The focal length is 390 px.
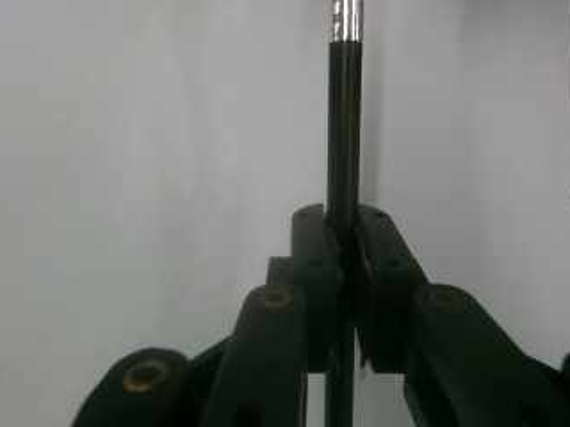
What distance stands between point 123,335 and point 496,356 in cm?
14.4

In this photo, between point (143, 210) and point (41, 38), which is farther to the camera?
point (41, 38)

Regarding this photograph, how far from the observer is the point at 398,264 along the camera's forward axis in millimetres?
80

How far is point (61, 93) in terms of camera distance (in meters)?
0.187

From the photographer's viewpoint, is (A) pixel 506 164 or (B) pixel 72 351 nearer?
(B) pixel 72 351

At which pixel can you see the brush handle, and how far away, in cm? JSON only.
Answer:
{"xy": [344, 114], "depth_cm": 9.3}

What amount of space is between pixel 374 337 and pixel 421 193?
11.6 centimetres

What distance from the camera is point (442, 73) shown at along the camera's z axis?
0.197m

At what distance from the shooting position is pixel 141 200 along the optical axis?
0.571ft

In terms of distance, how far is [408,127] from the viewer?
188mm

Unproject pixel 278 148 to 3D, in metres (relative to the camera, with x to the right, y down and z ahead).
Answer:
(-0.003, -0.031, 0.183)

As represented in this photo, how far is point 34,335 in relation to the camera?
0.158m

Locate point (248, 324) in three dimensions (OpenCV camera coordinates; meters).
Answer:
(-0.006, 0.019, 0.065)

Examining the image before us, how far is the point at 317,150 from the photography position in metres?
0.183

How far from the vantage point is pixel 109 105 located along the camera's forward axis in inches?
7.33

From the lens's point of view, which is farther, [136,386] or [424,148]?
[424,148]

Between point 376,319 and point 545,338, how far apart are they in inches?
5.16

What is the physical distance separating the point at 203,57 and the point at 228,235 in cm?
9.3
